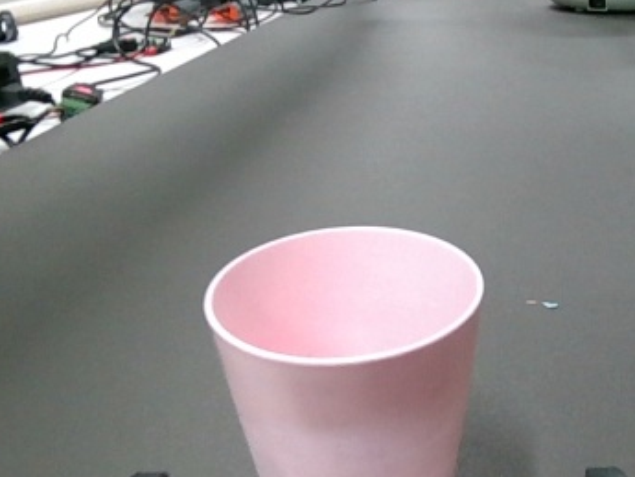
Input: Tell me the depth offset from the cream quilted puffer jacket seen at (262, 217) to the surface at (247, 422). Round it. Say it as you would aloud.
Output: not in this picture
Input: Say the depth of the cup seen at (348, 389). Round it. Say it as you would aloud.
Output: seventeen centimetres
